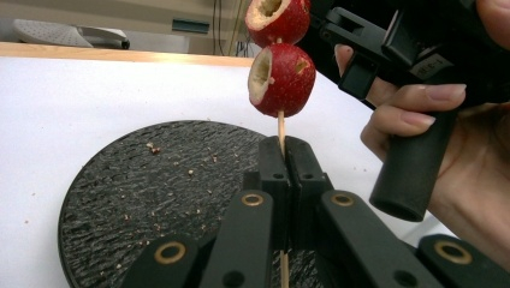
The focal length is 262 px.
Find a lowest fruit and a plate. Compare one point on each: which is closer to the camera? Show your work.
Lowest fruit: at (282, 80), depth ≈ 9.4 cm
Plate: at (151, 192), depth ≈ 20.2 cm
Depths: 9.4 < 20.2
Closer: lowest fruit
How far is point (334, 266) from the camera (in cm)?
6.8
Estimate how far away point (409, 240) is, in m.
0.254
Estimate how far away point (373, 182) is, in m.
0.316
